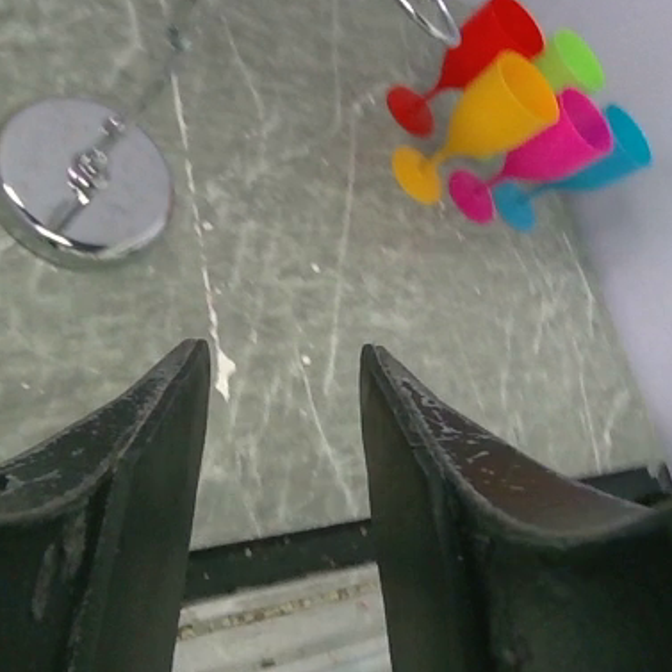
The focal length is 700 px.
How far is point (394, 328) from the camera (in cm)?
67.1
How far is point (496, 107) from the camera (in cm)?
66.6
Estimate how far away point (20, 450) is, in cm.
43.7
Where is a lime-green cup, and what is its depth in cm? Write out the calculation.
Location: (567, 61)
Edges: (550, 39), (590, 93)
Apparent size = √((590 − 550)² + (93 − 39)²) = 67 px
Actual size ≈ 7.6 cm
Distance from the camera = focal length × actual size ÷ apparent size = 700 × 7.6 ÷ 67 = 79.4 cm
